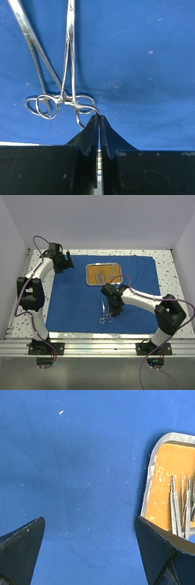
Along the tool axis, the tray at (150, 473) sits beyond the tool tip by 10.4cm.
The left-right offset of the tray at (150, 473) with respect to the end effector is 8.8cm to the right.
